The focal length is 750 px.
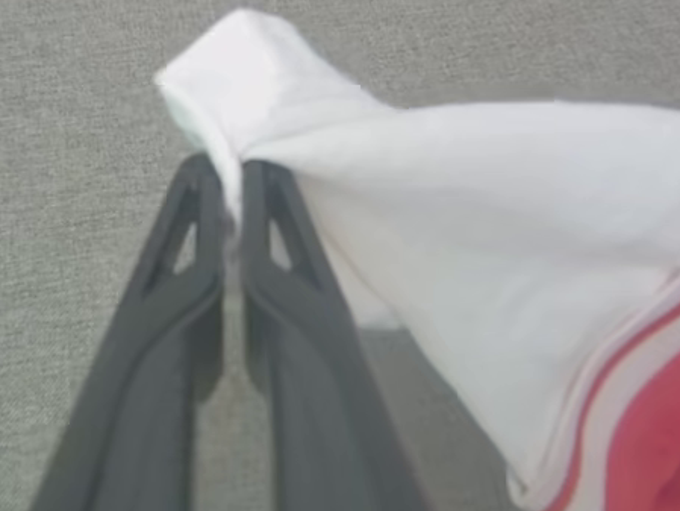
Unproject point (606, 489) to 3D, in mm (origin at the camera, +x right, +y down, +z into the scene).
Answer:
(44, 38, 136)

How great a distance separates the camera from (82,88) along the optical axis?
0.753ft

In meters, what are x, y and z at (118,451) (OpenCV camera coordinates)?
(-0.019, 0.016, 0.064)

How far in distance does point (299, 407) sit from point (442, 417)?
14.4 cm

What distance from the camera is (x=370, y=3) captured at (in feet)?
0.844

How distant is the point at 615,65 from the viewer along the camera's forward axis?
0.258 metres

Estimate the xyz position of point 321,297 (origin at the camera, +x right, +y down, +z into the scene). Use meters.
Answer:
(-0.002, 0.004, 0.079)

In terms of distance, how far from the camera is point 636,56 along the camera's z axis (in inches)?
10.27

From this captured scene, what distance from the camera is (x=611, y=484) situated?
13.6 cm

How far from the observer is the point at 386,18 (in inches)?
10.03

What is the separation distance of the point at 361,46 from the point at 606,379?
0.505 feet

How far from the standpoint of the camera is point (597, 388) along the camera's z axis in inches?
5.05

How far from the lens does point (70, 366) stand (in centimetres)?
19.9

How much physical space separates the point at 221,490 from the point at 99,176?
95 mm

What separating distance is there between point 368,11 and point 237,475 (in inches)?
6.18

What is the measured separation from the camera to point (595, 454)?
0.437ft
